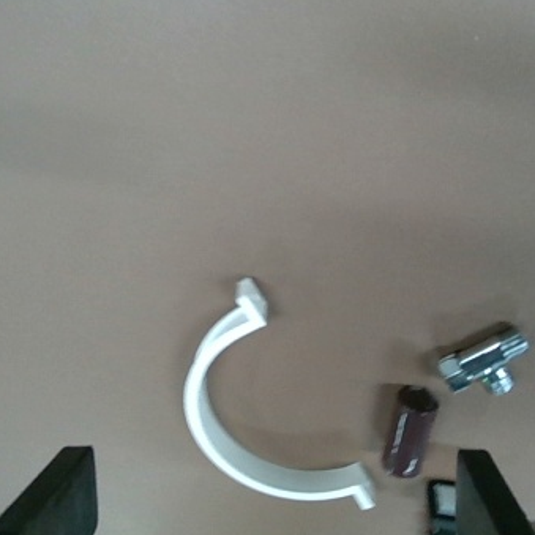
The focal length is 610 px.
Measure the sideways offset of the metal fitting from the jaws. Roughly is fine.
Answer:
Right by 12cm.
How much more must the gripper move forward for its fingers to be level with the white curved clip? Roughly is fine.
Answer:
28cm.
Should the jaws be shifted right to match up with the white curved clip? Answer yes or no.
Answer:
No.
how far is the metal fitting in front of gripper along the direction its pointing
Roughly is fine.
Answer:
24cm.
